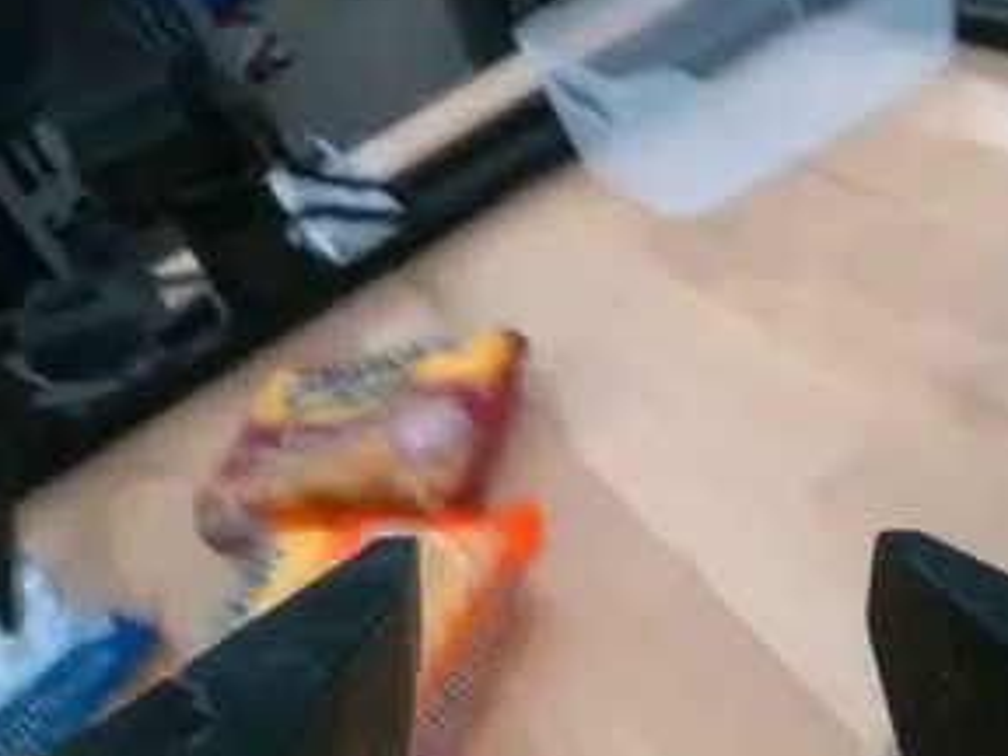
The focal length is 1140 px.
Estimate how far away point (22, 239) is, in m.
2.597
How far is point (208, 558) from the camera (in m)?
0.484
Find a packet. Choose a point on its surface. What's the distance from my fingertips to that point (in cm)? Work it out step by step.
Where the fingertips would meet: at (643, 576), depth ≈ 10.9 cm
Packet: at (369, 435), depth ≈ 44.5 cm
Forward = object depth - fingertip depth = 44.5 - 10.9 = 33.6 cm
Right of the fingertips ≈ -7.5 cm
Down from the fingertips ≈ 0.2 cm
Distance = √(forward² + right² + down²) = √(33.6² + (-7.5)² + 0.2²) = 34.4 cm
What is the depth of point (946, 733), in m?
0.090
